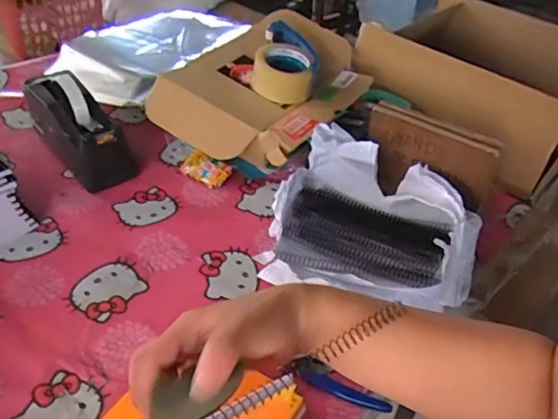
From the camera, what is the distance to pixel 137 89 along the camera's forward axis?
2.738 feet

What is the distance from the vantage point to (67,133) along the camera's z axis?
2.400ft

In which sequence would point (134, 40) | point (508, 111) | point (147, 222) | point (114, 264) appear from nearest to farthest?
point (114, 264) → point (147, 222) → point (508, 111) → point (134, 40)

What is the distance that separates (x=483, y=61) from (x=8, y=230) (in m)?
1.085

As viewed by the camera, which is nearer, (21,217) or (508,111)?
(21,217)

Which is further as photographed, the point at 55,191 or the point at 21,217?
the point at 55,191

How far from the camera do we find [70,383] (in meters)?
0.528

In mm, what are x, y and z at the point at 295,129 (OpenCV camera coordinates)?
(25, -121, 771)

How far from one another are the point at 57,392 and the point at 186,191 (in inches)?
13.03

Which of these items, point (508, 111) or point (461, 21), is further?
point (461, 21)

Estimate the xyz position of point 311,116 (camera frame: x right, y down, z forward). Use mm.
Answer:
(52, -147, 811)

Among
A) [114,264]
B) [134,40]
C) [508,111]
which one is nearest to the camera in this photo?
[114,264]

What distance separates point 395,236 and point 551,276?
0.664 meters

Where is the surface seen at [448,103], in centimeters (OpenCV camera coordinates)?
(30.5, -19.1, 90.6)

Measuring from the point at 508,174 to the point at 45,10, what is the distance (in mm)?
1475

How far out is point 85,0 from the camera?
5.573 feet

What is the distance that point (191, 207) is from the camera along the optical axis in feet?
2.416

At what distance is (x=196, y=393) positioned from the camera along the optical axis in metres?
0.315

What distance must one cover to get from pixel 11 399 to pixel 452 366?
42.2cm

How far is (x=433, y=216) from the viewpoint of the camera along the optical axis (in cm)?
68.4

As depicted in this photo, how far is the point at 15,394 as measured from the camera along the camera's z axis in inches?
20.31

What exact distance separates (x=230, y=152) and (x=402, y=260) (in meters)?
0.299

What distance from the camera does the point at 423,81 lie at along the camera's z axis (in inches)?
36.07
